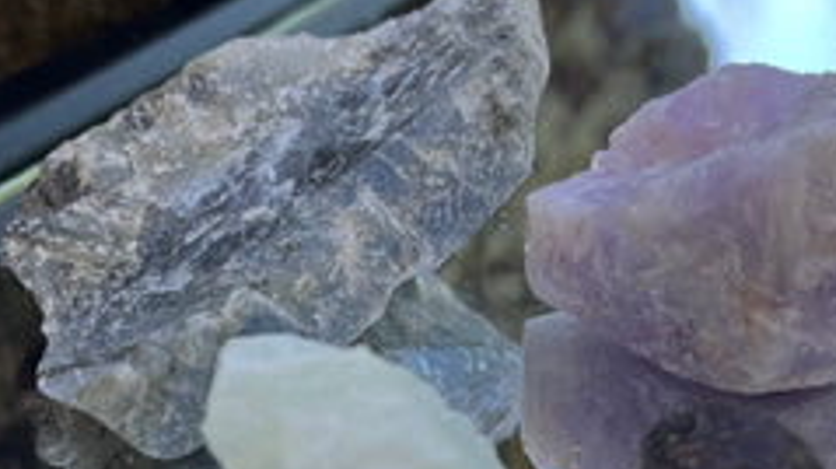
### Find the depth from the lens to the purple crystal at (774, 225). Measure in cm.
21.3

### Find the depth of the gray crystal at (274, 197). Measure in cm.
23.5

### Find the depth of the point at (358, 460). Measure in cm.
19.5

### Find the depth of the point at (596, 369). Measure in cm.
23.0

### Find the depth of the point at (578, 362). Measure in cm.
23.1

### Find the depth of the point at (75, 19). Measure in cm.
30.8

